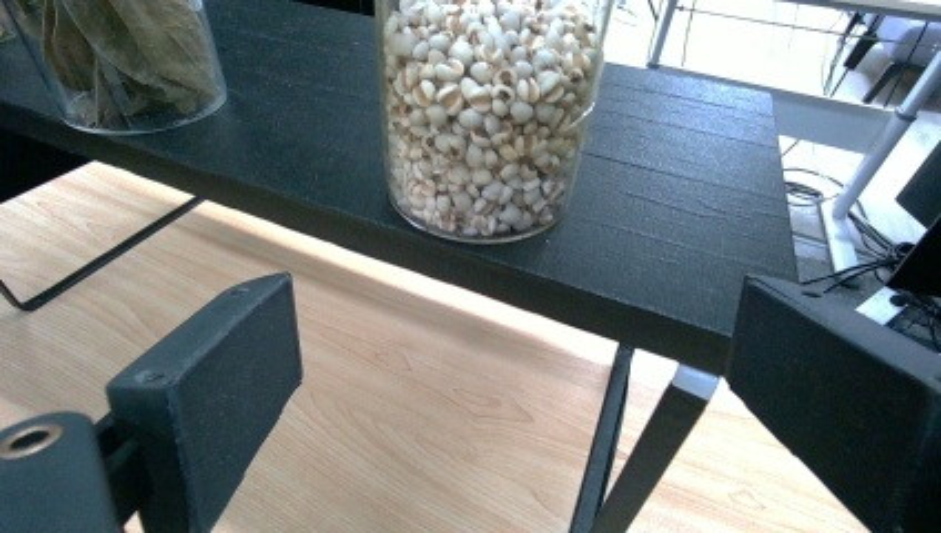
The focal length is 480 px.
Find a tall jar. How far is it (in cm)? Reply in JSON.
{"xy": [491, 65], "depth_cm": 12.0}
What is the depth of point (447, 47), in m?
0.120
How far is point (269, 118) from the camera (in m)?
0.206
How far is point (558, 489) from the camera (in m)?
0.310
